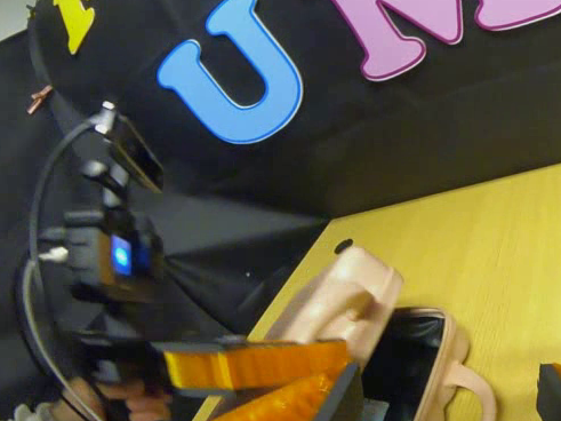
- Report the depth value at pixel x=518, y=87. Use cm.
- roughly 46.4 cm
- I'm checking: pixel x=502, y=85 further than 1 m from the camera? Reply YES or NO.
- NO
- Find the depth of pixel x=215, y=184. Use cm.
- roughly 94.9 cm
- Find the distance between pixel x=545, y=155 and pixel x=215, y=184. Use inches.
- roughly 30.3 in
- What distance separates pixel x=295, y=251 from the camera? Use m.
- roughly 1.004 m
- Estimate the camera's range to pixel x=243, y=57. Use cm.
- roughly 66.7 cm
